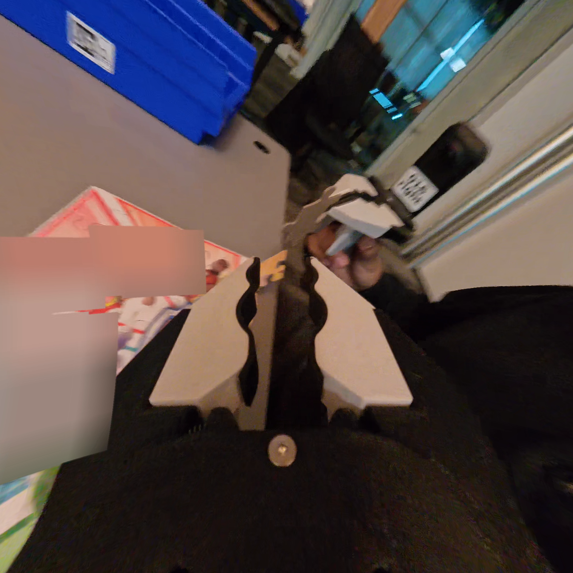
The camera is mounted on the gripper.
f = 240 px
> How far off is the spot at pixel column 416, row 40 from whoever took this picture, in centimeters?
411.2 centimeters
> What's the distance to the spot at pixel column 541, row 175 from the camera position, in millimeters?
2053 millimeters
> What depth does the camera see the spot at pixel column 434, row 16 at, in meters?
3.906 meters
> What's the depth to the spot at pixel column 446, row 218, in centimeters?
264.2 centimeters
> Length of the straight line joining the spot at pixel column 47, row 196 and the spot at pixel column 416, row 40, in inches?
244.1 inches
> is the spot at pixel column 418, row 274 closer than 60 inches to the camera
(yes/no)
no
